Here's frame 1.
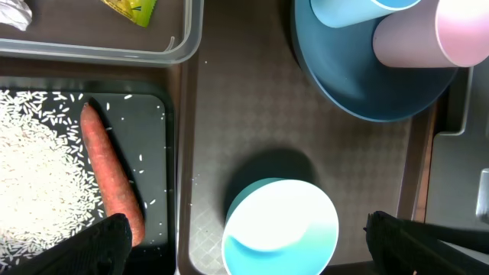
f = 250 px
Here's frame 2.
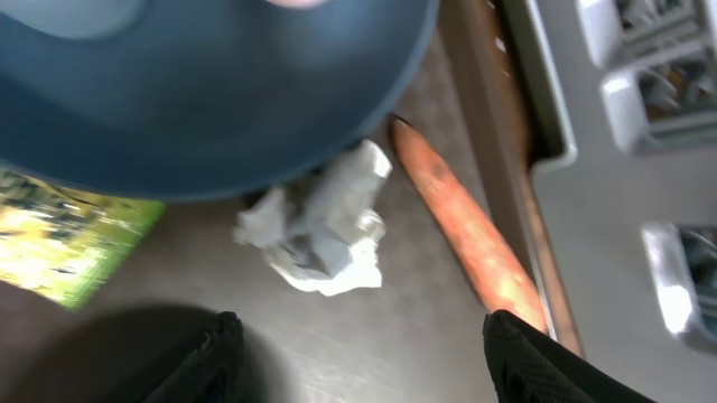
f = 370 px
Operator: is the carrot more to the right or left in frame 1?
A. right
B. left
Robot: B.
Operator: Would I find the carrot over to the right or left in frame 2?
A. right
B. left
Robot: A.
